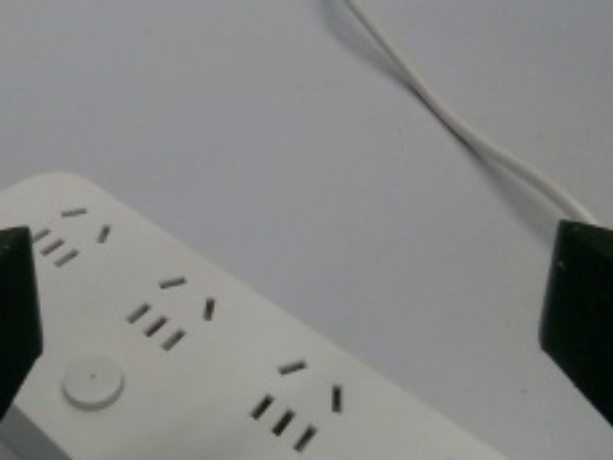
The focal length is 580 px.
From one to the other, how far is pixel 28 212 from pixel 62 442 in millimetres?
75

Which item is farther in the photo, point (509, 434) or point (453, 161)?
point (453, 161)

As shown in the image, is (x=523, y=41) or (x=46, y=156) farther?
(x=523, y=41)

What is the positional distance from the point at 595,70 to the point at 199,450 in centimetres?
36.9

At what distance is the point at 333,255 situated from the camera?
230 mm

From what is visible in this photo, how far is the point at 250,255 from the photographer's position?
0.726 ft

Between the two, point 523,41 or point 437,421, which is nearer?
point 437,421

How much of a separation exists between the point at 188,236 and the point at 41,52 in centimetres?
15.4

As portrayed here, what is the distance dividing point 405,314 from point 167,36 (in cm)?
21.6

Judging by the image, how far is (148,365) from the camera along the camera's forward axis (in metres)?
0.145

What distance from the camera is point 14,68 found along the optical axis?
0.277 metres

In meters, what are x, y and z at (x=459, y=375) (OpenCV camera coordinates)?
(0.050, 0.048, 0.202)

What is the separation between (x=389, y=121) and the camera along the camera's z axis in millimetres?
306

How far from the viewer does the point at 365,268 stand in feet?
0.750

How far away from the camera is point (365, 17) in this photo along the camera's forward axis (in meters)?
0.369

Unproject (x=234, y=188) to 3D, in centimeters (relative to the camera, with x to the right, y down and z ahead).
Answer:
(-3.1, -1.8, 24.6)

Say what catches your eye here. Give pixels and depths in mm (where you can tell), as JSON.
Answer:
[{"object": "cable", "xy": [451, 119]}, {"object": "strip", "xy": [199, 389], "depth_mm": 143}]

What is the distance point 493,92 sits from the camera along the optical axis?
350mm
